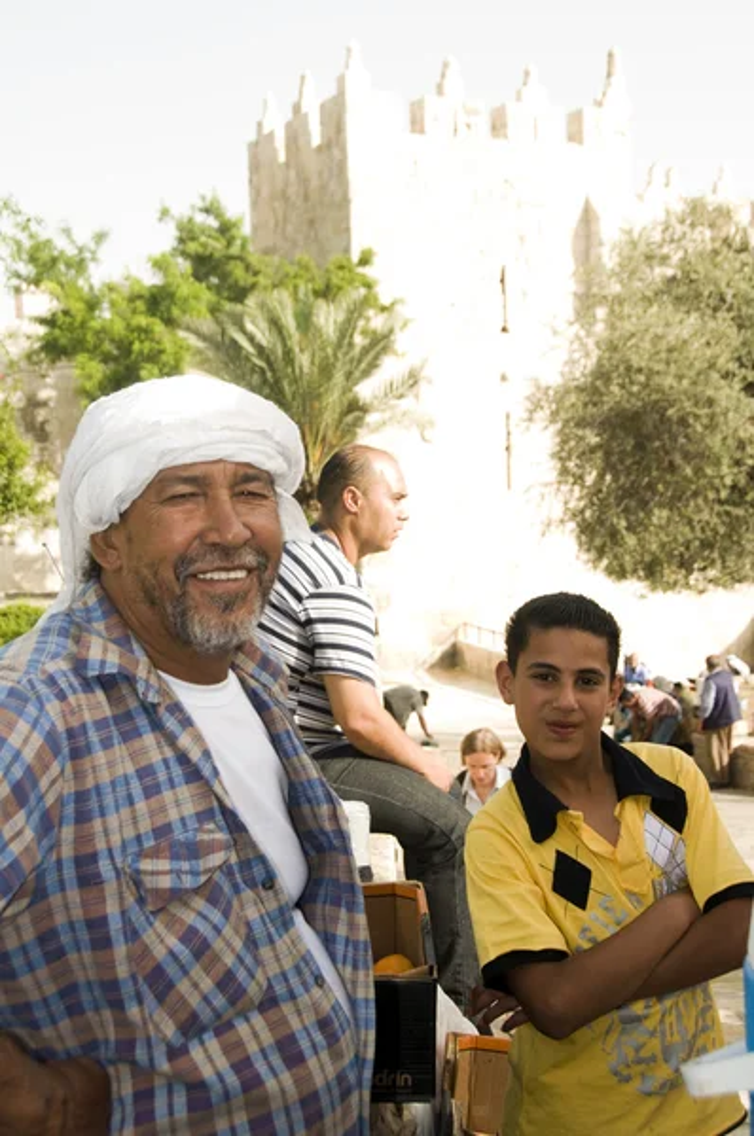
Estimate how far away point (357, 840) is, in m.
2.900
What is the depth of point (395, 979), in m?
2.113
